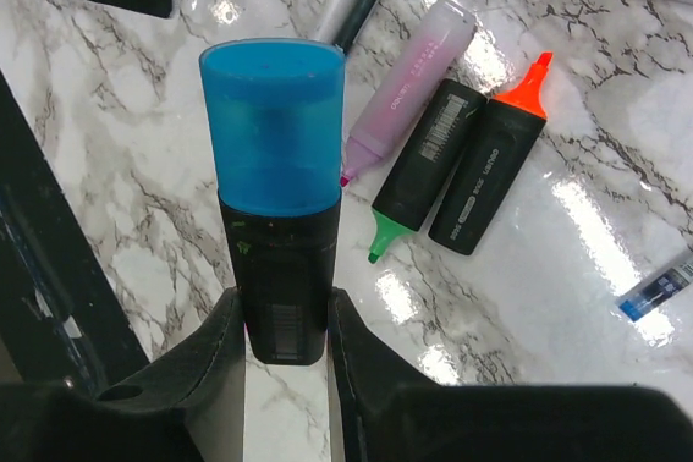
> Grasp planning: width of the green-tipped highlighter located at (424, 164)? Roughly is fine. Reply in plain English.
I'd say 25mm.
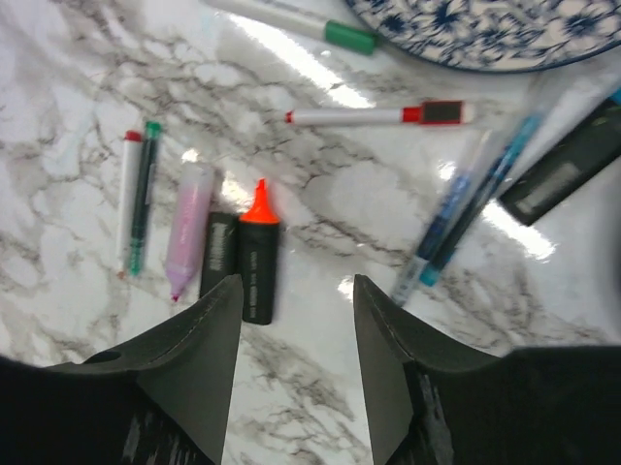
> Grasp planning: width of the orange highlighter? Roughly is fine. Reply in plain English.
I'd say 25mm.
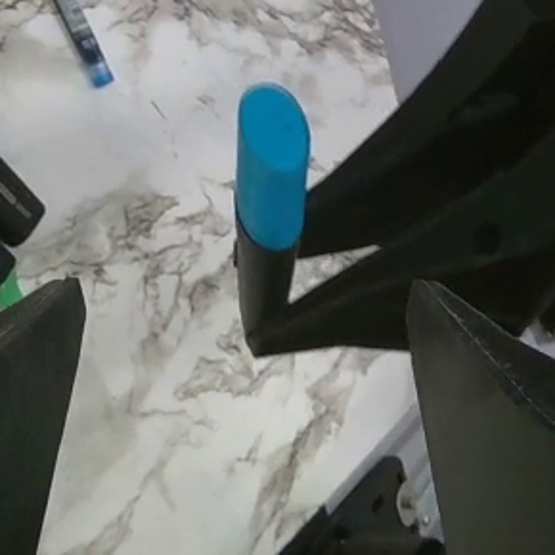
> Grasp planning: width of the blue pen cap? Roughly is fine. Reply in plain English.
I'd say 16mm.
